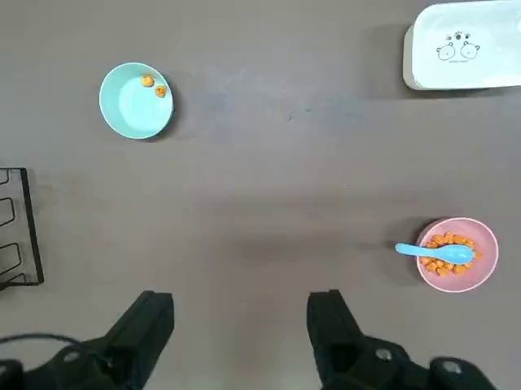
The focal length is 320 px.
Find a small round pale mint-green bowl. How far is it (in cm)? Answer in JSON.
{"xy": [131, 106], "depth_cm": 54.5}
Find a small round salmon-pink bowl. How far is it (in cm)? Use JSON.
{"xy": [480, 264], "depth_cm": 55.1}
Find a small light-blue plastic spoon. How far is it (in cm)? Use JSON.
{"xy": [431, 252], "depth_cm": 53.0}
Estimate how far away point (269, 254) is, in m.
0.597
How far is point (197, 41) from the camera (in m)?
0.527
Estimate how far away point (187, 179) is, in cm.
57.2
